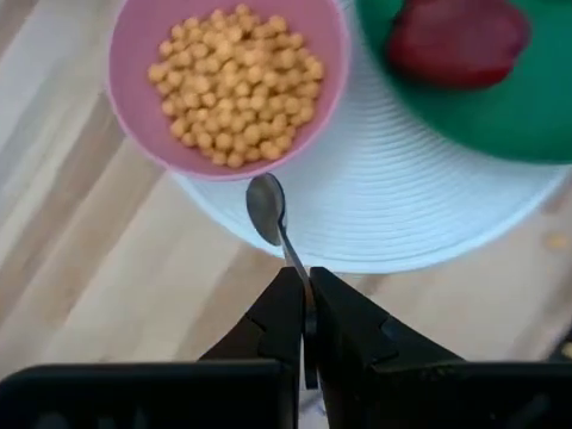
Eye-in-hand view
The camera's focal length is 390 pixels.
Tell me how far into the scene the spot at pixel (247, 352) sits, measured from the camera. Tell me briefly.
Its depth is about 6.1 cm.
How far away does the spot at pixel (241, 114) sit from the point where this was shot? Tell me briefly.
Its depth is about 27.3 cm.
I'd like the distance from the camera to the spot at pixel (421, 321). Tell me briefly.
I'd say 29.9 cm.
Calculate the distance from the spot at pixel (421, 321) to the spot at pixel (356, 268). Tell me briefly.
Roughly 6.3 cm.
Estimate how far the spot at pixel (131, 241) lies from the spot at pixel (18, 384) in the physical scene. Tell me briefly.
29.6 cm
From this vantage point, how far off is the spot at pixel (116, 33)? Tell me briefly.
About 24.8 cm from the camera.
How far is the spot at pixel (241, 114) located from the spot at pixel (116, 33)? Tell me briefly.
~9.6 cm
